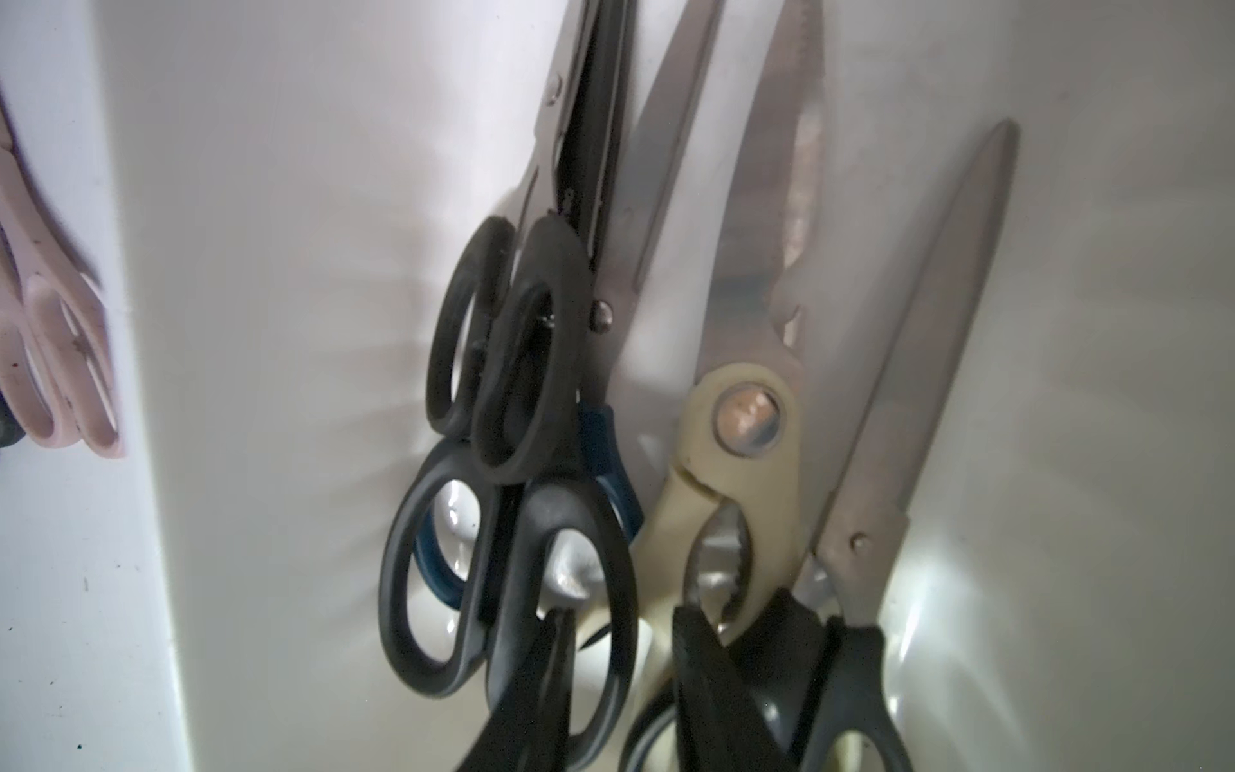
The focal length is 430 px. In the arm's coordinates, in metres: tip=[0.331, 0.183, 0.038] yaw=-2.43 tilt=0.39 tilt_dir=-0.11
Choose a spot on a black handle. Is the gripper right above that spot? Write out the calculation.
Black handle: pixel (514, 576)
Where the gripper would land: (619, 627)
Offset right in the picture ≈ -0.027 m
Offset up in the picture ≈ 0.006 m
Picture right, in the arm's axes = (cos(yaw), sin(yaw)) = (cos(-2.43), sin(-2.43)) = (-0.757, -0.653)
Picture up, in the arm's axes = (-sin(yaw), cos(yaw)) = (0.653, -0.757)
Move = offset right × picture right + offset up × picture up = -0.027 × (-0.757, -0.653) + 0.006 × (0.653, -0.757) = (0.024, 0.013) m
New position = tip + move = (0.331, 0.183) + (0.024, 0.013) = (0.355, 0.196) m
Distance to move = √(0.024² + 0.013²) = 0.027 m
Lined up (within 0.02 m)? 0.027 ≥ 0.02, so no
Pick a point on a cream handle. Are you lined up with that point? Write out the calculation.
Cream handle: pixel (770, 496)
Where the gripper would land: (619, 627)
Offset right in the picture ≈ 0.031 m
Offset up in the picture ≈ 0.028 m
Picture right, in the arm's axes = (cos(yaw), sin(yaw)) = (cos(-2.43), sin(-2.43)) = (-0.757, -0.653)
Picture up, in the arm's axes = (-sin(yaw), cos(yaw)) = (0.653, -0.757)
Move = offset right × picture right + offset up × picture up = 0.031 × (-0.757, -0.653) + 0.028 × (0.653, -0.757) = (-0.005, -0.041) m
New position = tip + move = (0.331, 0.183) + (-0.005, -0.041) = (0.326, 0.142) m
Distance to move = √((-0.005)² + (-0.041)²) = 0.041 m
Lined up (within 0.02 m)? 0.041 ≥ 0.02, so no
